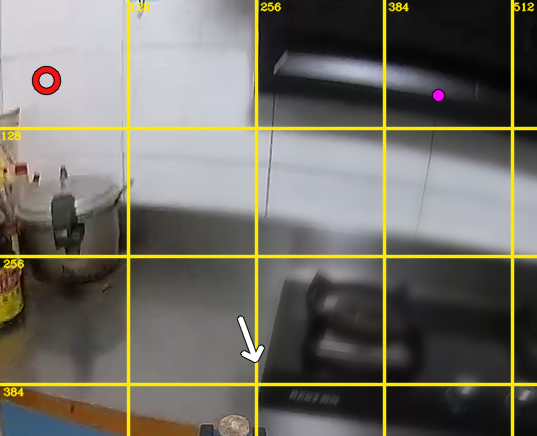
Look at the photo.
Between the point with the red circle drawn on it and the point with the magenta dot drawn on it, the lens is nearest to the point with the magenta dot drawn on it.
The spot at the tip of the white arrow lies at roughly 28.8 inches from the camera.
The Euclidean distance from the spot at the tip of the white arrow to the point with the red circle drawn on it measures 31.2 inches.
